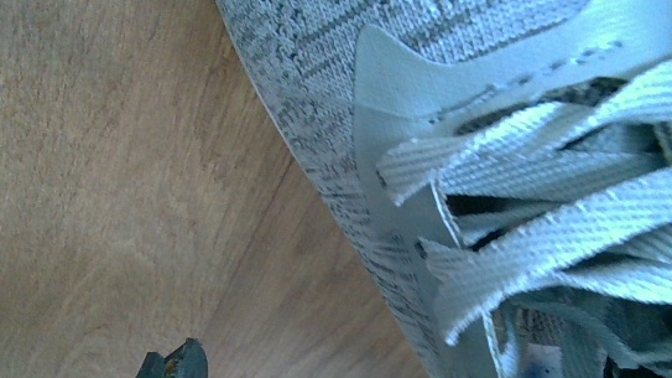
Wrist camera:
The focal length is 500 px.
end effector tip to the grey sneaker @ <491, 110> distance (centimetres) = 5
